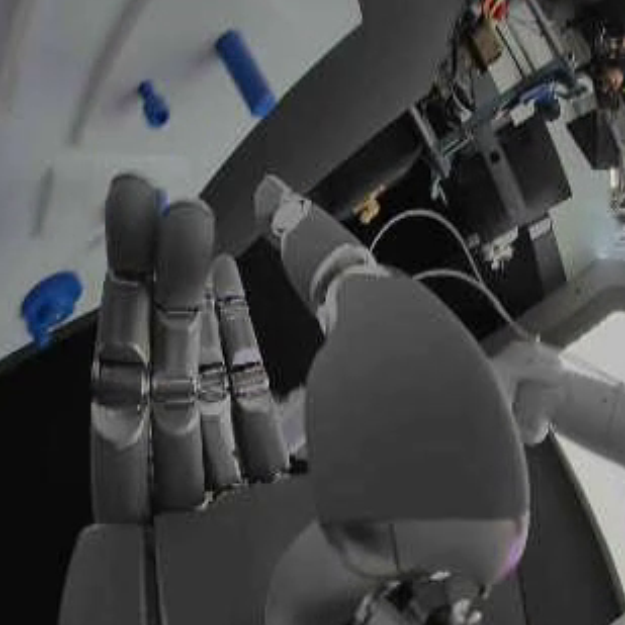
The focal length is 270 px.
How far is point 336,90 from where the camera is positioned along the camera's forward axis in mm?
274

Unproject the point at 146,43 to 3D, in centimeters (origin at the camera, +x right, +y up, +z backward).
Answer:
(-7.3, 10.0, -8.6)

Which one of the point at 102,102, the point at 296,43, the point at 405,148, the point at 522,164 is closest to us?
the point at 102,102

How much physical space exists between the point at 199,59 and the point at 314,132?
258 millimetres

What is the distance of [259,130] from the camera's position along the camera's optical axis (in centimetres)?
25.3

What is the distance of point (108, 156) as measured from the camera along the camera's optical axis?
12.7cm

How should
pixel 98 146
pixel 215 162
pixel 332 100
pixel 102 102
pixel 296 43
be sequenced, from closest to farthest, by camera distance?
pixel 102 102
pixel 98 146
pixel 296 43
pixel 215 162
pixel 332 100

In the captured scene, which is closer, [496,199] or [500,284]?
[496,199]

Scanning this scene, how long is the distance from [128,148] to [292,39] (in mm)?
126

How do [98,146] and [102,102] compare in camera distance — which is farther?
[98,146]

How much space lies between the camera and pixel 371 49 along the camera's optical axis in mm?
233

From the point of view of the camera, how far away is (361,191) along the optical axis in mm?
1375

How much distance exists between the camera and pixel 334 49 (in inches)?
7.83

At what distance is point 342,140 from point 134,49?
1.423 ft

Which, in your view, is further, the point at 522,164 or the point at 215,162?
the point at 522,164

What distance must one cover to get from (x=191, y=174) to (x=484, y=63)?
47.26 inches

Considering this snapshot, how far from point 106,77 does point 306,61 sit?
15.9cm

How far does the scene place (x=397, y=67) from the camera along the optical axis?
30.4cm

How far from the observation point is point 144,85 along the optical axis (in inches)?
4.02

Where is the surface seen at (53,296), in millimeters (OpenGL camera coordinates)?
(-217, 13, -164)

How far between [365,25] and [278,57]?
0.307 ft

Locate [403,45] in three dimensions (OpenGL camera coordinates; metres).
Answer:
(0.112, 0.251, -0.256)

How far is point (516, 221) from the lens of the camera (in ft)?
3.067
